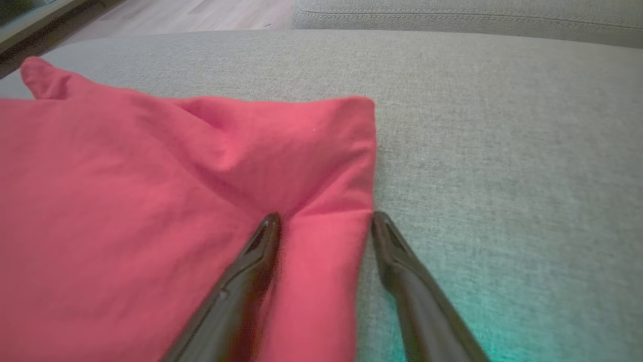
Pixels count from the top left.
the point at (207,317) further than 13cm from cam
Answer: nope
depth from camera for the point at (316,20)
Answer in a sentence.
Answer: The z-distance from the camera to the point at (316,20) is 36.0cm.
Farther one, the point at (536,27) or the point at (269,208)? Answer in a sentence.
Answer: Between the point at (536,27) and the point at (269,208), the more distant from the lens is the point at (536,27).
Tell me the distance between the point at (120,19) and the point at (252,202). Answer in a sentence.
Answer: The segment joining the point at (120,19) and the point at (252,202) has a length of 205.8cm.
Give the depth of the point at (120,19) relative to the camera. Answer in a sentence.
Answer: In camera coordinates, the point at (120,19) has a depth of 140.9cm.
